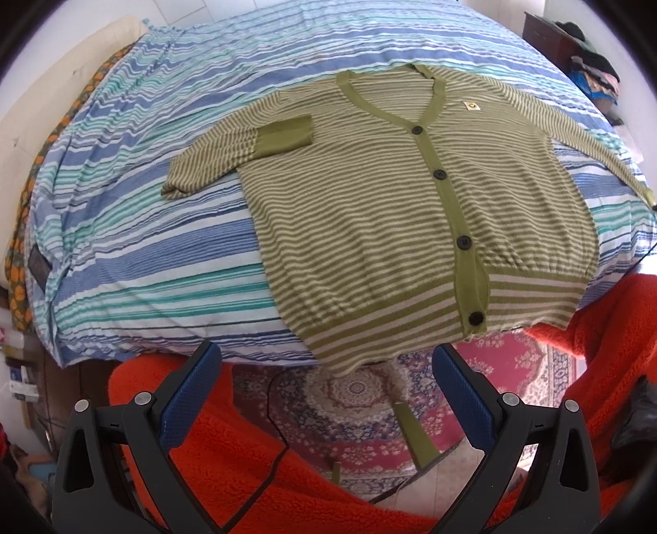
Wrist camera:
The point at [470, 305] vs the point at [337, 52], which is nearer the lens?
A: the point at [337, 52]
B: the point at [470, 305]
B
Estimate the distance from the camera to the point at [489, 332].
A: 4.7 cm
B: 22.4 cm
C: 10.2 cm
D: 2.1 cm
B
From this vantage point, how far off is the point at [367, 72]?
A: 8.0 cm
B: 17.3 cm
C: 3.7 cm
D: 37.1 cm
D
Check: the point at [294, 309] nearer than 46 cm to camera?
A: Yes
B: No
A
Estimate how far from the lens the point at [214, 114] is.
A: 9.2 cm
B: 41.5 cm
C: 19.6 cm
B
